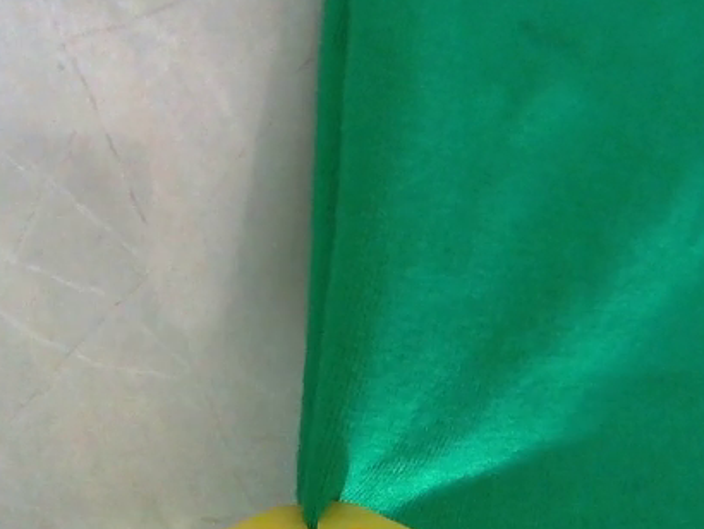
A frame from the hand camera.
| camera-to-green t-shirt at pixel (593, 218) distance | 11.2 cm |
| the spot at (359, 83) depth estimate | 10.0 cm |
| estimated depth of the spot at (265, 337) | 10.5 cm |
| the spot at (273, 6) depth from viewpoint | 10.2 cm |
